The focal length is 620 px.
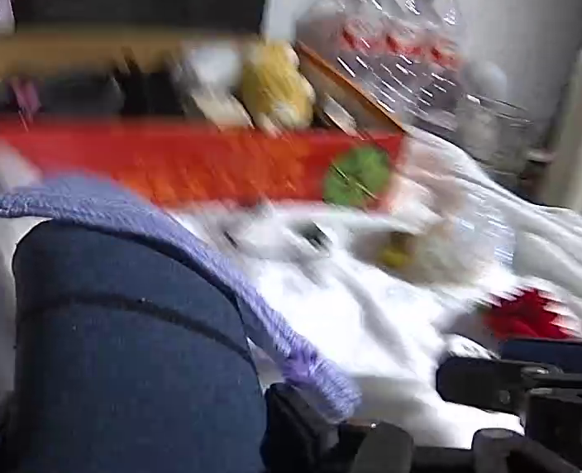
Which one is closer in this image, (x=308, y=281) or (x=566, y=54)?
(x=308, y=281)

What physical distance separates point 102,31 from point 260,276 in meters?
0.392

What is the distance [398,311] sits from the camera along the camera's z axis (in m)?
0.357

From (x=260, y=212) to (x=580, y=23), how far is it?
753mm

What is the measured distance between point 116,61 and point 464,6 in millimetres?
523

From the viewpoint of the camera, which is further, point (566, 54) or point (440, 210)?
point (566, 54)

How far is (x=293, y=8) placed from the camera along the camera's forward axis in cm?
76.7

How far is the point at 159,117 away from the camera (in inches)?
20.45

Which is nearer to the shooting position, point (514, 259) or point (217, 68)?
point (514, 259)

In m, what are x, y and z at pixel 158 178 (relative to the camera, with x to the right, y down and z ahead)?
(-0.088, -0.039, 0.405)

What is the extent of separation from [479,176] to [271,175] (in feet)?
0.630

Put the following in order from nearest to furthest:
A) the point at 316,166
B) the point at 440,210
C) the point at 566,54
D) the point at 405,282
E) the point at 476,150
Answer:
1. the point at 405,282
2. the point at 316,166
3. the point at 440,210
4. the point at 476,150
5. the point at 566,54

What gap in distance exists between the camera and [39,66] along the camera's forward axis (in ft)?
1.763

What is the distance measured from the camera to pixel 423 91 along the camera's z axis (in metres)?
0.825

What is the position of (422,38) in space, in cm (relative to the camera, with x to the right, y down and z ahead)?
(18.4, -25.9, 78.5)

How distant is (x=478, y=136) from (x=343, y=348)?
354mm

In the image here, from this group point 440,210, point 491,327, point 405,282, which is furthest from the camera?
point 440,210

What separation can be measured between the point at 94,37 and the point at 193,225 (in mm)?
256

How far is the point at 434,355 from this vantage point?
0.332 m

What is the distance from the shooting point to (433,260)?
0.408 meters

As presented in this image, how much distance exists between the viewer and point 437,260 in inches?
15.99

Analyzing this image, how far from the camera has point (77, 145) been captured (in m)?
0.369

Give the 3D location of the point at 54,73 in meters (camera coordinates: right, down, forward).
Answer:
(-0.220, -0.157, 0.542)
